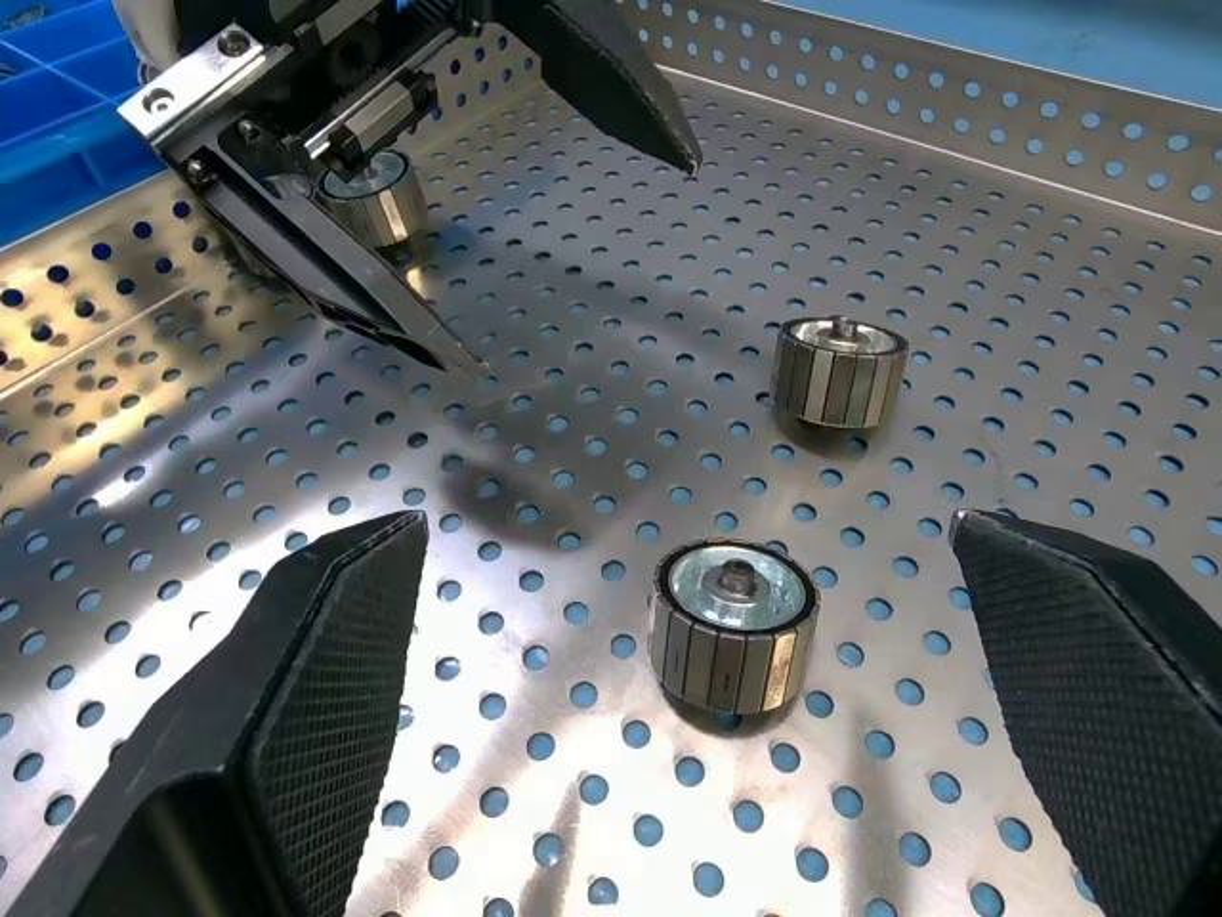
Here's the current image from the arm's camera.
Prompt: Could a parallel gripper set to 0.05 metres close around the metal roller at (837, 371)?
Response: yep

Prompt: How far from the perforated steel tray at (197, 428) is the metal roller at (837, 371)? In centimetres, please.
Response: roughly 19.4 centimetres

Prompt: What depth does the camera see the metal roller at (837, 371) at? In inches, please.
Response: roughly 7.8 inches

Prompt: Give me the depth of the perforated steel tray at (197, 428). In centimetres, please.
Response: roughly 23.5 centimetres

